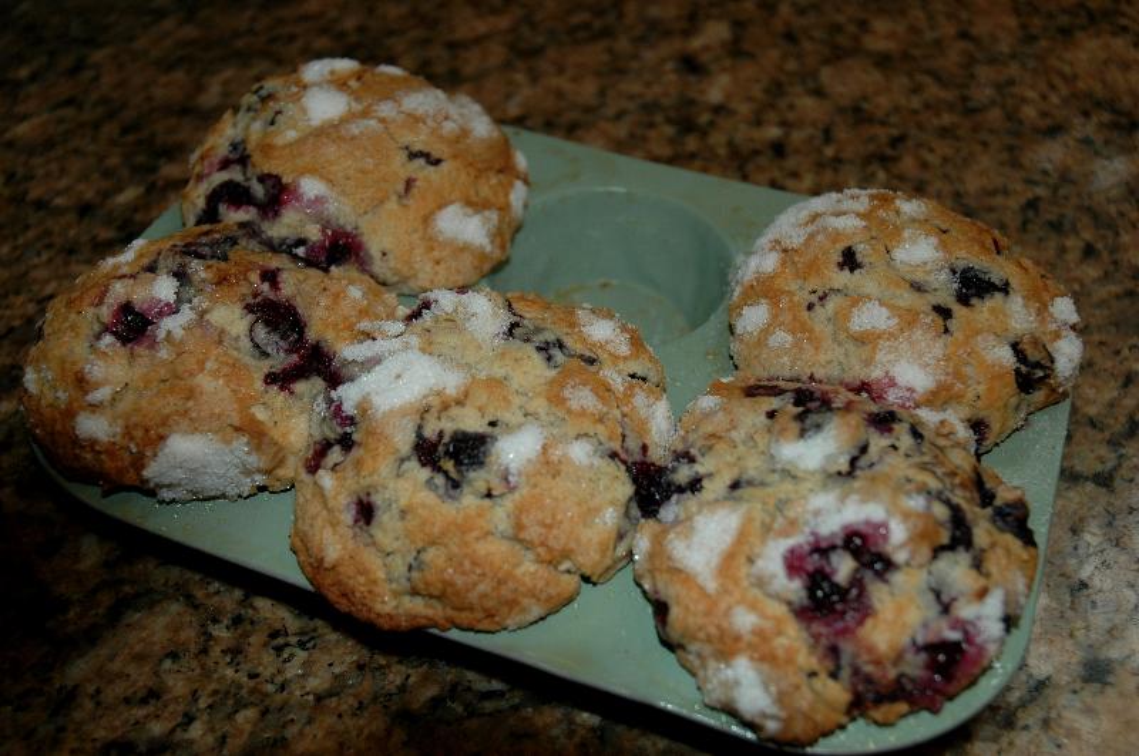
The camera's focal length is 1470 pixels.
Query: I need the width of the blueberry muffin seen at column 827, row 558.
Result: 3.7 inches
